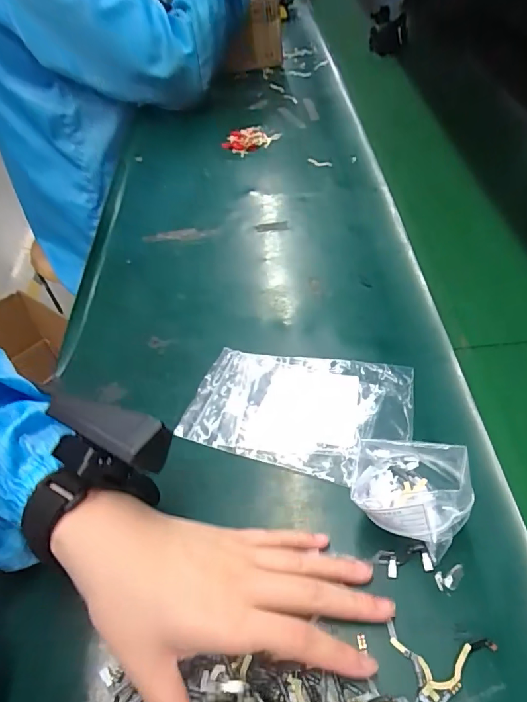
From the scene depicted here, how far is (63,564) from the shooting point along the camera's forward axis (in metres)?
0.238

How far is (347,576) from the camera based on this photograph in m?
0.256

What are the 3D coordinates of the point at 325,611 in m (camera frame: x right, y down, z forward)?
(0.035, 0.148, 0.234)

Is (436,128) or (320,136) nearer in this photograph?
(320,136)

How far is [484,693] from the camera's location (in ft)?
0.698

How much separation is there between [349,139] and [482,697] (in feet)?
2.189

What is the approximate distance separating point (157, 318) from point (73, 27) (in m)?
0.592

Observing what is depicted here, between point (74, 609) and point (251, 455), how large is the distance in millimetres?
152

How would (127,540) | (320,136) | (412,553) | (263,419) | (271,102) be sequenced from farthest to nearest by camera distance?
(271,102)
(320,136)
(263,419)
(412,553)
(127,540)

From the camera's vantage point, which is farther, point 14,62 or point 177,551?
point 14,62

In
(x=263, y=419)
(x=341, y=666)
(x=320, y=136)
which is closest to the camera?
(x=341, y=666)

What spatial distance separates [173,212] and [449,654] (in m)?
0.560

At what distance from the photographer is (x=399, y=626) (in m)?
0.243

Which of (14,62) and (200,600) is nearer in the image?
(200,600)

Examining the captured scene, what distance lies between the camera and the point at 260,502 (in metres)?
0.311

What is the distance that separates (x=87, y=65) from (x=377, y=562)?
2.915 feet

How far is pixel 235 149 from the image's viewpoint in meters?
0.720

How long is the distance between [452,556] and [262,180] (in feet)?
1.752

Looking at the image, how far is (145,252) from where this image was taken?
0.553m

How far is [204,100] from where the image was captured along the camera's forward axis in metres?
0.853

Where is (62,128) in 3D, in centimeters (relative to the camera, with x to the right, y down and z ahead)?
(-34.7, -38.2, 88.3)

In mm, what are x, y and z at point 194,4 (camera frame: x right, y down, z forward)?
(-103, -537, 802)

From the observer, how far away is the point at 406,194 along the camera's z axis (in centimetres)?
103.0
